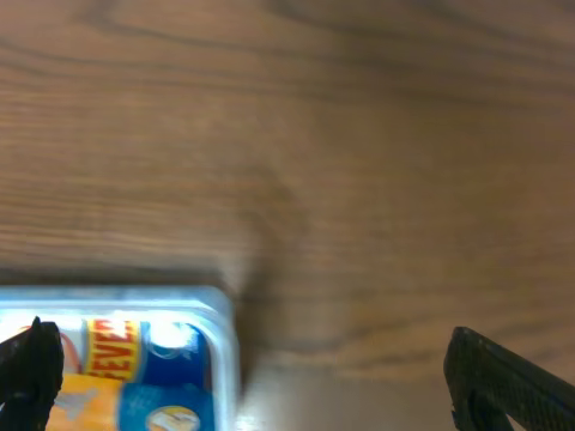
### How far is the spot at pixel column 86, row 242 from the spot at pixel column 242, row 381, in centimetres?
14.9

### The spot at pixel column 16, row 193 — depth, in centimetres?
26.5

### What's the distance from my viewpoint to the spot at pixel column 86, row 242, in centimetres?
26.7

